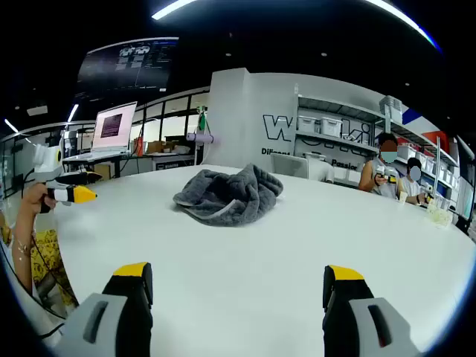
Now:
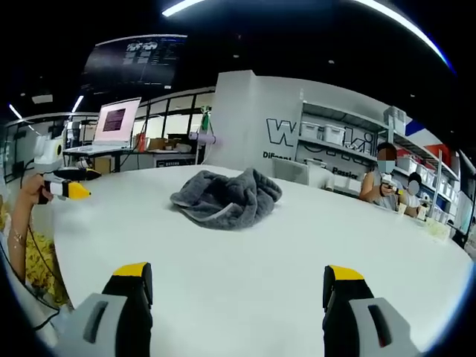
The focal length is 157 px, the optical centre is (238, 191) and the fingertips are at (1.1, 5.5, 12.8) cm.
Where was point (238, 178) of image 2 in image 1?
[238, 175]
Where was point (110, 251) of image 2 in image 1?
[115, 254]
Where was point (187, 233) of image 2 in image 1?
[190, 232]
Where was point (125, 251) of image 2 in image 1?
[130, 253]
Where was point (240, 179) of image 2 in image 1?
[241, 176]
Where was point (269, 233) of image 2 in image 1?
[272, 227]
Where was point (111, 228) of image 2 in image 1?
[116, 232]
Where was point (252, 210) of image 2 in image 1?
[255, 205]
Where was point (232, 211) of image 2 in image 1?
[235, 207]
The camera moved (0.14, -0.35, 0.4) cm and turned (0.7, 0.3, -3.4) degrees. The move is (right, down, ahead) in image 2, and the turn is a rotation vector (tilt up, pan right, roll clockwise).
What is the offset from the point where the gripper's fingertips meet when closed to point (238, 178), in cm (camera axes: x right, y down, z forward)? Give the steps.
Same point in image 1: (238, 175)
Lens distortion: small
Corrected for the turn = (238, 175) rotated by (-0.7, -0.3, 3.4) degrees = (238, 177)
Shift in y = 177 - 178 = -1 px, too small to triangulate
Depth ≈ 37.4 cm
Right of the camera = (x - centre x) · depth / focal length = (238 - 238) · 37.4 / 157 = 0.0 cm
Down from the camera = (y - centre y) · depth / focal length = (178 - 191) · 37.4 / 157 = -3.1 cm
Offset = (right, down, depth) - fingertips = (0.0, -3.1, 37.4) - (1.1, 5.5, 12.8) = (-1.1, -8.6, 24.6) cm
Between the fingers? no
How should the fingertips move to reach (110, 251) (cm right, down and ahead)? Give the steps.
Same point in image 1: (115, 254)
Lens distortion: too large to triangulate
Depth ≈ 15.8 cm
Right of the camera ≈ -18.6 cm
Down from the camera ≈ 8.8 cm
Offset = (right, down, depth) - fingertips = (-18.6, 8.8, 15.8) - (1.1, 5.5, 12.8) = (-19.7, 3.3, 3.0) cm
Between the fingers? no
